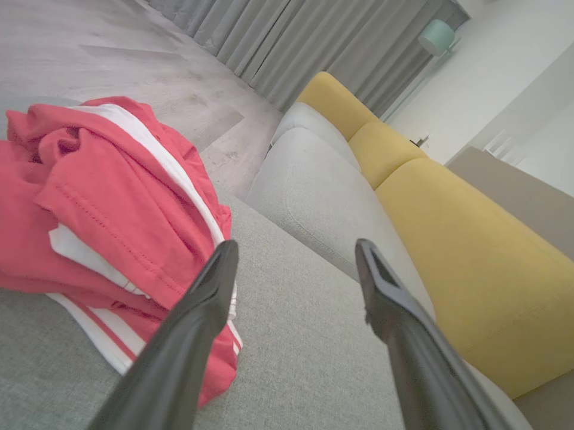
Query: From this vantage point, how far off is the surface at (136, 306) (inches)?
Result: 7.0
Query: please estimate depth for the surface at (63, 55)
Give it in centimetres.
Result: 119.6
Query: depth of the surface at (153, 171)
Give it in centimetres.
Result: 20.6
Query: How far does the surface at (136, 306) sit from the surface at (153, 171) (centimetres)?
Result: 9.1
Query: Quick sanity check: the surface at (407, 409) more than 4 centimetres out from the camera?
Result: Yes
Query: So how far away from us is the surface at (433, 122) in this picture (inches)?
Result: 90.7
